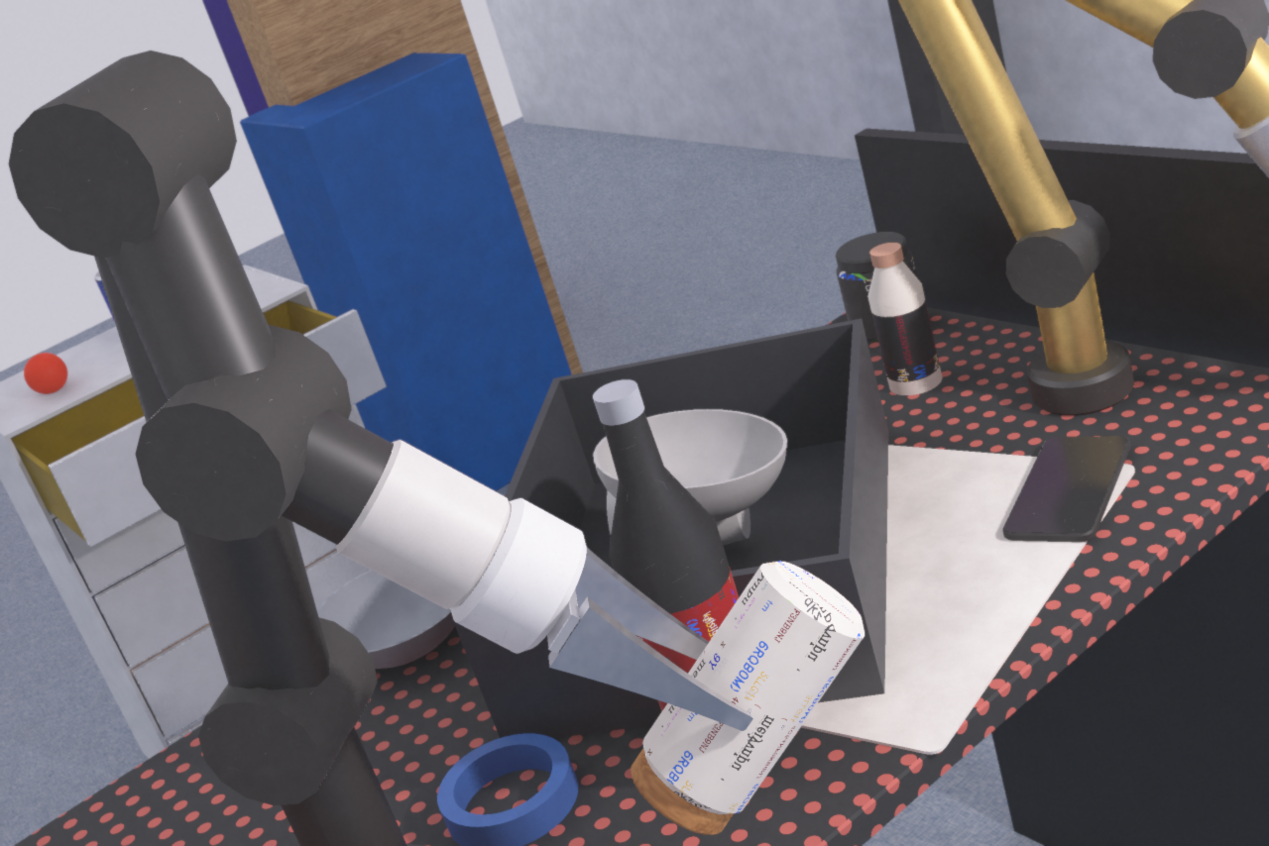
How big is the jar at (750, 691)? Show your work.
Real size ≈ 16.0 cm
Endpoints: (666, 817), (824, 583)
Size in the image = √((824 - 666)² + (817 - 583)²) = 282 px
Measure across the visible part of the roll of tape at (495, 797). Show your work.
Real size ≈ 9.9 cm
Endpoints: (444, 820), (571, 765)
Size in the image = √((571 - 444)² + (820 - 765)²) = 138 px
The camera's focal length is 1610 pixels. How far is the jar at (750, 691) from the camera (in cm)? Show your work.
Depth = focal length × real size / size in the image = 1610 × 16.0 / 282 = 91.3 cm
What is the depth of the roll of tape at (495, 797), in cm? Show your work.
Depth = focal length × real size / size in the image = 1610 × 9.9 / 138 = 115.5 cm
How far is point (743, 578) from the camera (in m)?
1.147
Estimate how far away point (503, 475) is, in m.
3.555
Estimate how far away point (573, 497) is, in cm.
151.7
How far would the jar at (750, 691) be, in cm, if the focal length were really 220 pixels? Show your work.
Depth = focal length × real size / size in the image = 220 × 16.0 / 282 = 12.5 cm
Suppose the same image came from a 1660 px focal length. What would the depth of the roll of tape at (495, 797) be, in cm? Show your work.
Depth = focal length × real size / size in the image = 1660 × 9.9 / 138 = 119.1 cm
